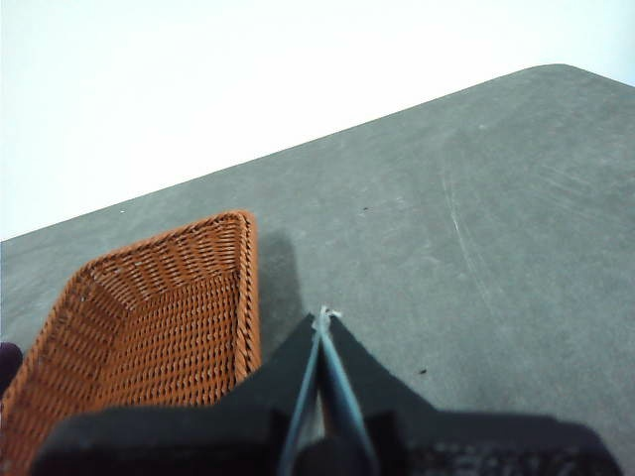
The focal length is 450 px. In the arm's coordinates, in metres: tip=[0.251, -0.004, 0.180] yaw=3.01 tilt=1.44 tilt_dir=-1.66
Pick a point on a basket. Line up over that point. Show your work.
Basket: pixel (153, 324)
Spot straight below the gripper: below the image
Error right in the image ≈ -0.213 m
Error up in the image ≈ 0.232 m
Image right, in the arm's axes = (cos(yaw), sin(yaw)) = (cos(3.01), sin(3.01)) = (-0.991, 0.131)
Image up, in the arm's axes = (-sin(yaw), cos(yaw)) = (-0.131, -0.991)
Move = error right * image right + error up * image up = -0.213 * (-0.991, 0.131) + 0.232 * (-0.131, -0.991) = (0.181, -0.258) m
New position = tip + move = (0.251, -0.004) + (0.181, -0.258) = (0.432, -0.262) m
Length of the move = sqrt(0.181^2 + (-0.258)^2) = 0.315 m
Lined up to begin with (within 0.02 m)? 0.315 >= 0.02, so no
